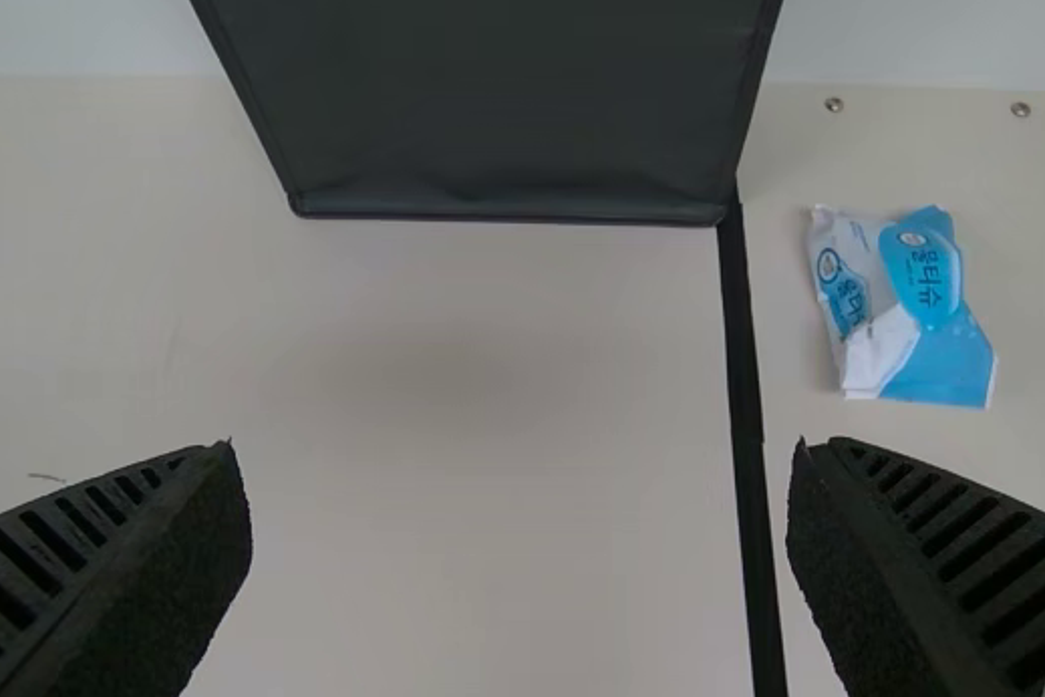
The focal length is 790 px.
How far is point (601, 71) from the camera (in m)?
0.433
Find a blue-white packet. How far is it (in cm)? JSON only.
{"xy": [907, 341], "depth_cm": 45.1}
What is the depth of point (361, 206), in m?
0.530
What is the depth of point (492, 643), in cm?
42.1
